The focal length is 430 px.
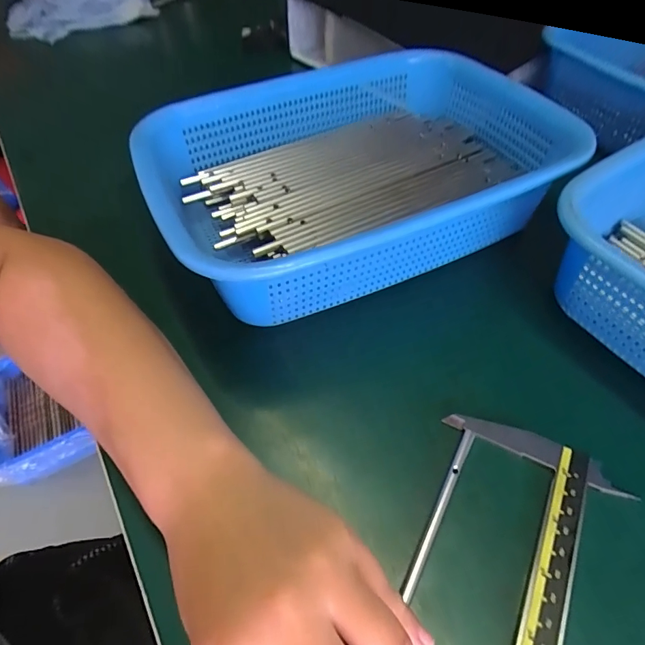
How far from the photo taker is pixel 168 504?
0.602 ft

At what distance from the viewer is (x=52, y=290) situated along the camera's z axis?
0.729 feet

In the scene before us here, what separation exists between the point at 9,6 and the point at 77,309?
0.594 meters

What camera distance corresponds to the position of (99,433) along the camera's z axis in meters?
0.204

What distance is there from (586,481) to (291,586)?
16.0 cm

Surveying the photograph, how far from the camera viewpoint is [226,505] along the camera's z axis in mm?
173

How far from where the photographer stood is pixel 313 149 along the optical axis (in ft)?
1.207

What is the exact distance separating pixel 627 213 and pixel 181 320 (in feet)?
1.050

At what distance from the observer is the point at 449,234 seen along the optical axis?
279mm

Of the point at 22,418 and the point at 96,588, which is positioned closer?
the point at 96,588

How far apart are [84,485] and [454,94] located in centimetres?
95.6

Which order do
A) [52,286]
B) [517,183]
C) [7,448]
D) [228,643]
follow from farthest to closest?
[7,448], [517,183], [52,286], [228,643]

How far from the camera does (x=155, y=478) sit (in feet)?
0.614

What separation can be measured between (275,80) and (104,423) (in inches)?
10.92

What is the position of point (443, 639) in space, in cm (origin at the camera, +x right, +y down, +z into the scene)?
(5.1, 13.4, 18.1)

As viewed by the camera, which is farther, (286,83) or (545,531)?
(286,83)

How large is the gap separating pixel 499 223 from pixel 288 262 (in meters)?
0.166

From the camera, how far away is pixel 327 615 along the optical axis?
0.138 metres

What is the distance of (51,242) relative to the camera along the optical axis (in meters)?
0.254

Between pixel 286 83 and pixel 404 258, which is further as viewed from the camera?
pixel 286 83

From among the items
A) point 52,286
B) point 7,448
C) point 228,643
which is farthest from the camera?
point 7,448

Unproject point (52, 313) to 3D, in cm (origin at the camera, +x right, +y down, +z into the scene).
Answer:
(-13.7, -0.5, 21.7)

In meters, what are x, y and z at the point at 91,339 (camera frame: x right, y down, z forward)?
(-0.116, 0.008, 0.214)
